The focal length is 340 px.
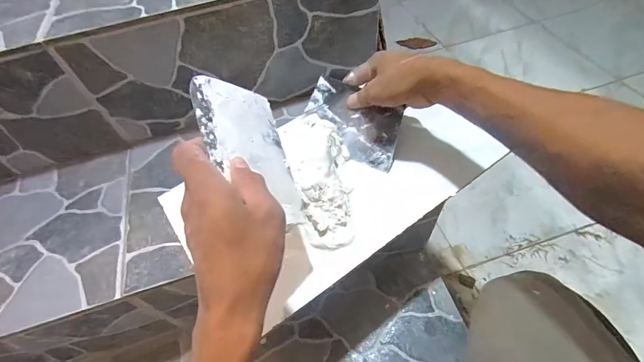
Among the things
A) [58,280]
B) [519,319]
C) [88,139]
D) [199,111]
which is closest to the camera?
[199,111]

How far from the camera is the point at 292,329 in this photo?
0.484 metres

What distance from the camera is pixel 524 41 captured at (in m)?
1.244

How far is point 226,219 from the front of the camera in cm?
22.0

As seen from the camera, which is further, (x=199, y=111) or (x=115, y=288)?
(x=115, y=288)

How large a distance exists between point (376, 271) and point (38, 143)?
1.693 feet

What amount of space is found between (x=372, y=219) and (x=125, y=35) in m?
0.356

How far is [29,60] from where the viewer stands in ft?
1.266

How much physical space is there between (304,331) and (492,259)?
53.4 centimetres

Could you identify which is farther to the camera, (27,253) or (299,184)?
(27,253)

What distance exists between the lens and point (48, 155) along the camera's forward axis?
0.488 meters

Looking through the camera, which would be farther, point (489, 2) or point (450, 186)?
point (489, 2)

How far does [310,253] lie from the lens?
1.234ft

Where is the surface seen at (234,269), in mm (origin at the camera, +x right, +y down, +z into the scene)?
(-56, 56, 214)

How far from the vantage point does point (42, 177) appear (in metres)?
0.496

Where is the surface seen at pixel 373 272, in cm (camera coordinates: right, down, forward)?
(7.8, 13.9, 51.4)

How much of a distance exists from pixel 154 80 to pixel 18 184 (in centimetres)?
25.5

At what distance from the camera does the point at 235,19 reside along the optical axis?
0.413 metres

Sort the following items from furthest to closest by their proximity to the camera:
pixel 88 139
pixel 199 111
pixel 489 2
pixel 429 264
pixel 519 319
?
pixel 489 2 → pixel 429 264 → pixel 88 139 → pixel 519 319 → pixel 199 111

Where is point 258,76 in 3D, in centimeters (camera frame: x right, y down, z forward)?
(-9.1, -15.0, 48.7)

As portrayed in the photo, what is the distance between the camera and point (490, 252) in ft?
2.644

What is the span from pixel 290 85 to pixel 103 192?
1.010 feet

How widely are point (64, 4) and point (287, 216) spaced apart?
0.398 m
